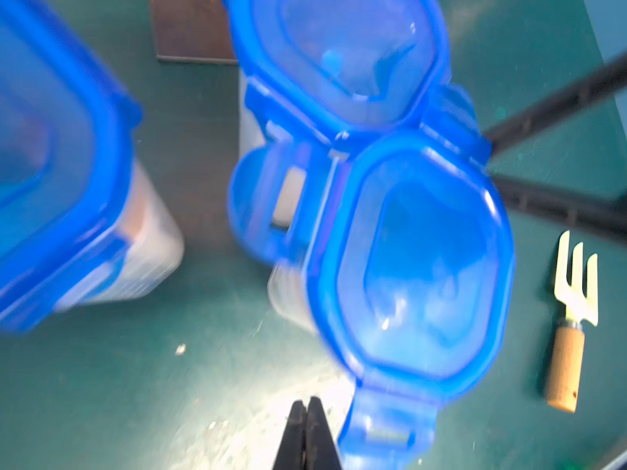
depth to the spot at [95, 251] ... 6.8 centimeters
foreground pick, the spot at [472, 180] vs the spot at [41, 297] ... the spot at [41, 297]
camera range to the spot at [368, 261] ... 9.1 centimeters
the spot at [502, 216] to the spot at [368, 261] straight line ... 5.7 centimeters
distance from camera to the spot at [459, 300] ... 10.1 centimeters
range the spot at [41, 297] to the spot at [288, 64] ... 9.5 centimeters
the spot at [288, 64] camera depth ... 9.4 centimeters
